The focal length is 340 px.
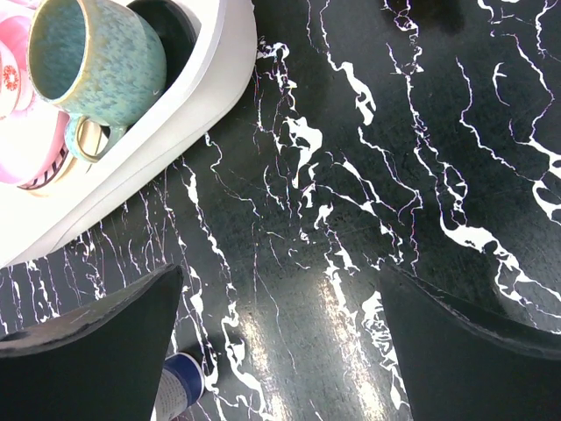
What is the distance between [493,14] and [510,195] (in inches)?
4.46

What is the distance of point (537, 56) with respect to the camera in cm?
20.2

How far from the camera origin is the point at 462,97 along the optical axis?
222 millimetres

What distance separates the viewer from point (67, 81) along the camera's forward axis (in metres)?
0.311

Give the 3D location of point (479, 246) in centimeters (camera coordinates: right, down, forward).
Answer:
(12.6, 2.0, 22.0)

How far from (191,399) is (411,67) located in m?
0.335

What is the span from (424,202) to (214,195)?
183mm

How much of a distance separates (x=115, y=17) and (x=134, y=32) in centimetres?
1.7

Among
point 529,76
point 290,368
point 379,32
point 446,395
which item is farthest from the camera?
point 290,368

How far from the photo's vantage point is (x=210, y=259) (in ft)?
1.064

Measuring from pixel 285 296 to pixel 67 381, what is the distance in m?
0.223

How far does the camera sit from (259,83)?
294 mm

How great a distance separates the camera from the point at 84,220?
35.6 cm

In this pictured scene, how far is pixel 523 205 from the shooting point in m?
0.208

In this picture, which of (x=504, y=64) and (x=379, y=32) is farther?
(x=379, y=32)

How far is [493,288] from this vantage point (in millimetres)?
216

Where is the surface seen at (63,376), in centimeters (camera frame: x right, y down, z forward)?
(-4.6, 3.4, 7.1)

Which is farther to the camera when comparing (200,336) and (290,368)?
(200,336)

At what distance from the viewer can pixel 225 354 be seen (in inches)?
12.58

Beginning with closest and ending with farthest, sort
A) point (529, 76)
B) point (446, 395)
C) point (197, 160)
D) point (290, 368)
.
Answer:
point (446, 395) → point (529, 76) → point (290, 368) → point (197, 160)

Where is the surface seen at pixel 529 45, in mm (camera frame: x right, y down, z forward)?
(148, -101, 204)

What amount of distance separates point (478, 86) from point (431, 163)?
0.181 feet

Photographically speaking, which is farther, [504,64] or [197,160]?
[197,160]
